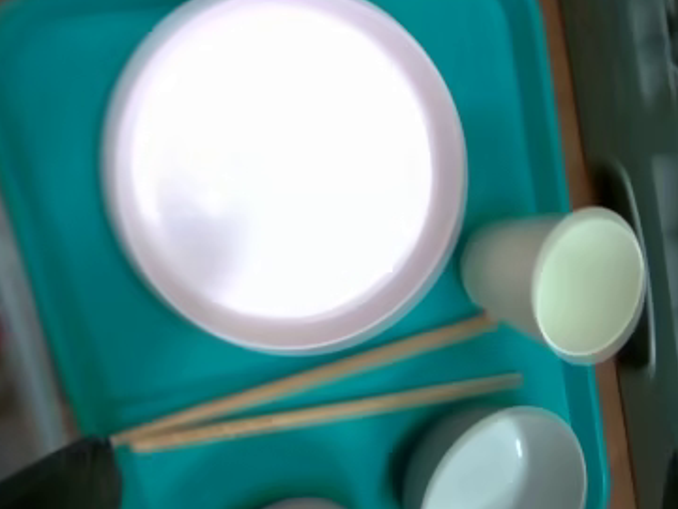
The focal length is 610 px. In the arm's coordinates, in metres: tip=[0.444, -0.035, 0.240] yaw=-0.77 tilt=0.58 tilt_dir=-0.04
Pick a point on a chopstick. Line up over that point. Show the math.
Chopstick: pixel (173, 438)
Spot straight below the gripper: (187, 281)
Gap right in the image: about -0.008 m
Gap up in the image: about -0.083 m
Image right, in the arm's axes = (cos(yaw), sin(yaw)) = (cos(-0.77), sin(-0.77)) = (0.718, -0.696)
Image up, in the arm's axes = (-sin(yaw), cos(yaw)) = (0.696, 0.718)
Move = gap right * image right + gap up * image up = -0.008 * (0.718, -0.696) + (-0.083) * (0.696, 0.718) = (-0.064, -0.054) m
Goal = tip + move = (0.444, -0.035) + (-0.064, -0.054) = (0.380, -0.089) m
Length of the move = sqrt((-0.064)^2 + (-0.054)^2) = 0.084 m
Lined up before the move (within 0.02 m)? 0.084 >= 0.02, so no
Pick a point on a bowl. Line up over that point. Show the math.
Bowl: pixel (498, 481)
Spot straight below the gripper: (187, 281)
Gap right in the image: about 0.199 m
Gap up in the image: about -0.147 m
Image right, in the arm's axes = (cos(yaw), sin(yaw)) = (cos(-0.77), sin(-0.77)) = (0.718, -0.696)
Image up, in the arm's axes = (-sin(yaw), cos(yaw)) = (0.696, 0.718)
Move = gap right * image right + gap up * image up = 0.199 * (0.718, -0.696) + (-0.147) * (0.696, 0.718) = (0.041, -0.244) m
Goal = tip + move = (0.444, -0.035) + (0.041, -0.244) = (0.485, -0.279) m
Length of the move = sqrt(0.041^2 + (-0.244)^2) = 0.247 m
Lined up before the move (within 0.02 m)? 0.247 >= 0.02, so no
